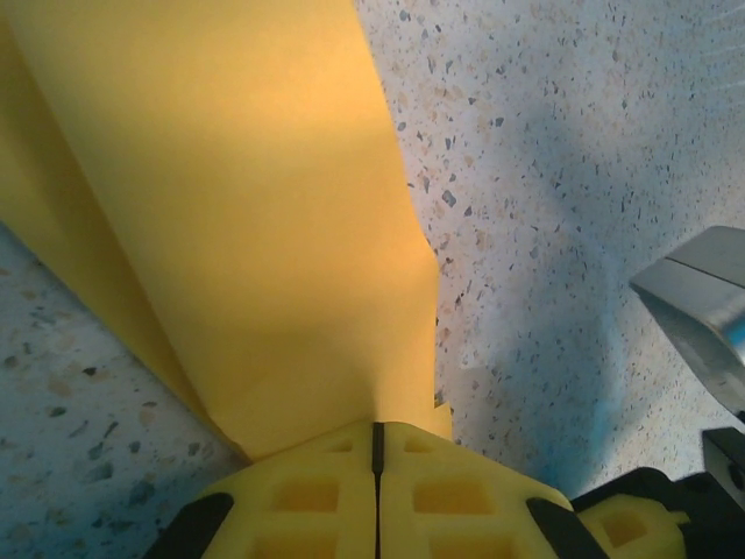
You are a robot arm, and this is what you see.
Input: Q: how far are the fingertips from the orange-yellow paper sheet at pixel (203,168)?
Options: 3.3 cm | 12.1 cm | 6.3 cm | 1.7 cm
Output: 6.3 cm
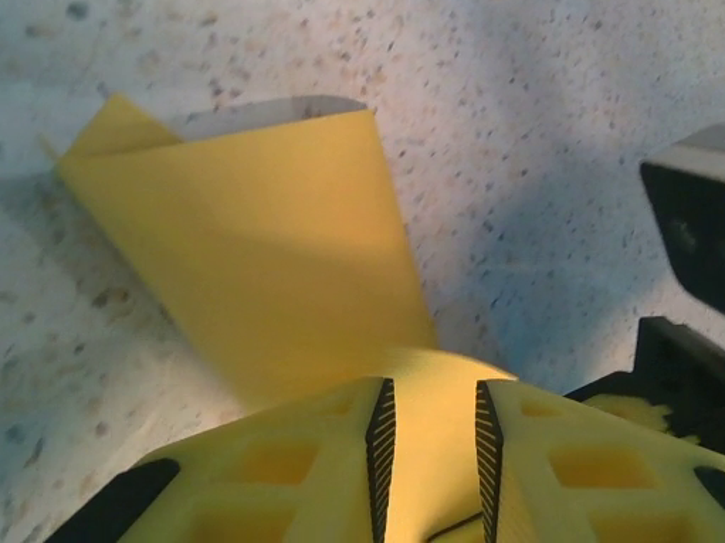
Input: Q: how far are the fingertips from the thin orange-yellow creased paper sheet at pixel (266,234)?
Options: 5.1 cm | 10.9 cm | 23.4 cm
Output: 5.1 cm
